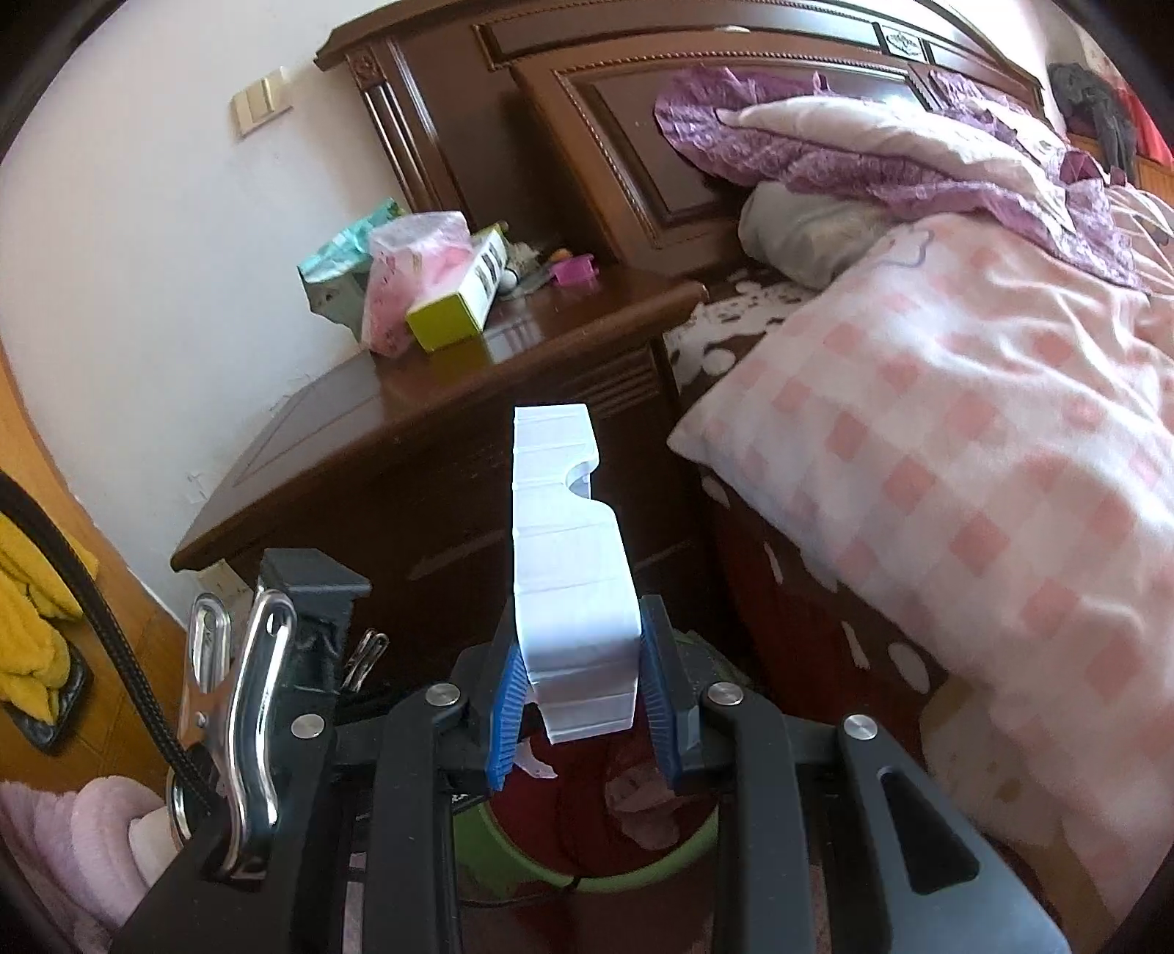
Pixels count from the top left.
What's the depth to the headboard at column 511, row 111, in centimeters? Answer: The distance from the camera to the headboard at column 511, row 111 is 42.8 centimeters.
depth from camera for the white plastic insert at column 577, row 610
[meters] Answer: From where the picture was taken, the white plastic insert at column 577, row 610 is about 0.105 meters away.
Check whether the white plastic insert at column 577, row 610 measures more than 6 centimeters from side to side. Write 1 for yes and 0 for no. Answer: 0
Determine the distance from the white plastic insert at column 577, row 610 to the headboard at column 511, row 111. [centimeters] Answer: The distance from the white plastic insert at column 577, row 610 to the headboard at column 511, row 111 is 62.4 centimeters.
